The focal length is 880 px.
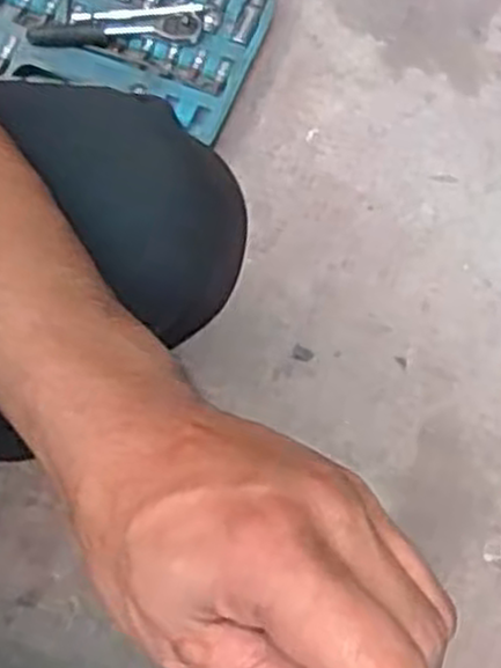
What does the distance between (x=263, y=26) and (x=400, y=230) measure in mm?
228

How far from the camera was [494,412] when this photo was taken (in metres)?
0.712

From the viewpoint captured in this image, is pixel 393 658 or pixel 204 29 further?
pixel 204 29

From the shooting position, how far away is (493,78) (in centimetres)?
78.6

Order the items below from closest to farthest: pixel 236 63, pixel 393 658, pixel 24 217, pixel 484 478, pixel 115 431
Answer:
pixel 393 658 < pixel 115 431 < pixel 24 217 < pixel 484 478 < pixel 236 63

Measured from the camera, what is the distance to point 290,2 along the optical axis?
0.814m

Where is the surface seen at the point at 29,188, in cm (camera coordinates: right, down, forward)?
(-8.4, -5.7, 34.2)

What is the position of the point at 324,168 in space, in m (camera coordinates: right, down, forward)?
(0.066, -0.148, 0.773)

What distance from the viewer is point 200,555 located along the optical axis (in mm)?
246

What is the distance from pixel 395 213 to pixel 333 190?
5.8 cm

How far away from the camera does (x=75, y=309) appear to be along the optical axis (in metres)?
0.315

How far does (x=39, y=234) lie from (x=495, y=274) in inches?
19.62

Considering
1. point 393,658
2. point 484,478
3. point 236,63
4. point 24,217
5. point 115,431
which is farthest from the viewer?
point 236,63

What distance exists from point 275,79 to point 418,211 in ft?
0.598

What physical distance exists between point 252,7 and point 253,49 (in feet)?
0.150

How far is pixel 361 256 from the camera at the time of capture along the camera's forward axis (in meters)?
0.749

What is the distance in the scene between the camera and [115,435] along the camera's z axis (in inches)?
11.02

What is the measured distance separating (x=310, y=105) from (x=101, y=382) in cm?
55.0

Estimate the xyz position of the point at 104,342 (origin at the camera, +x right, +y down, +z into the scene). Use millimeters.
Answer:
(-49, 2, 308)

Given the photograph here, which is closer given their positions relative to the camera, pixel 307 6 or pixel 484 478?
pixel 484 478

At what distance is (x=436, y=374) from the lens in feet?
2.369

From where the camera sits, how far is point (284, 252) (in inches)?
29.73

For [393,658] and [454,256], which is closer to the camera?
[393,658]
